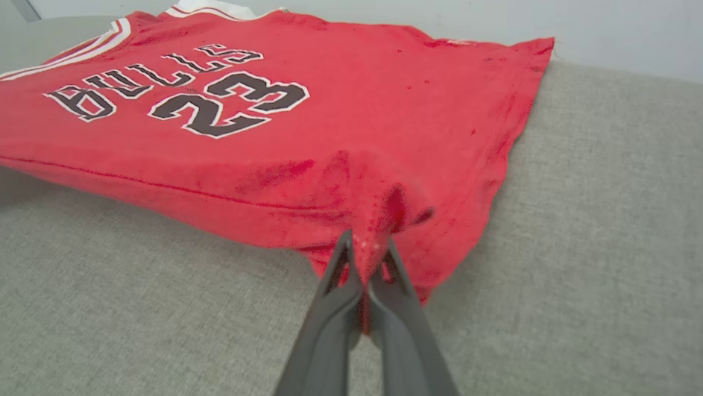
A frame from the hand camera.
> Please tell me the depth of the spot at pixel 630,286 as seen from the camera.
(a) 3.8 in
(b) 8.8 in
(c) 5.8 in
c
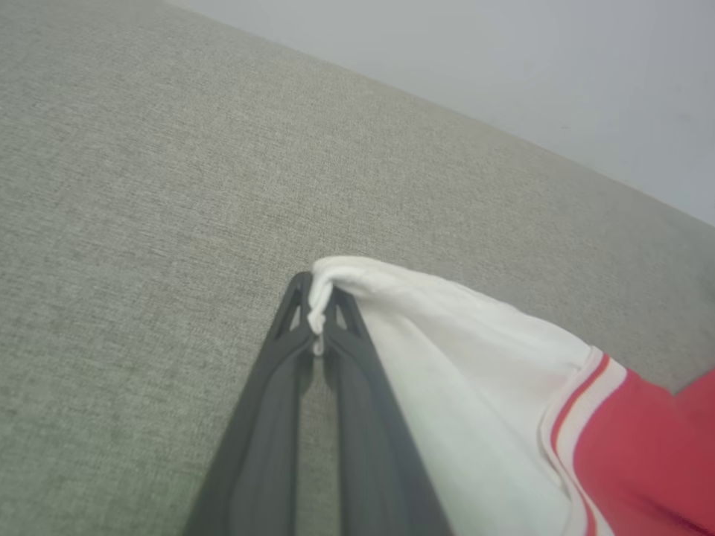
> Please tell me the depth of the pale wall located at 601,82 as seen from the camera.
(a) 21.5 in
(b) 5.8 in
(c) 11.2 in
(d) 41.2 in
a
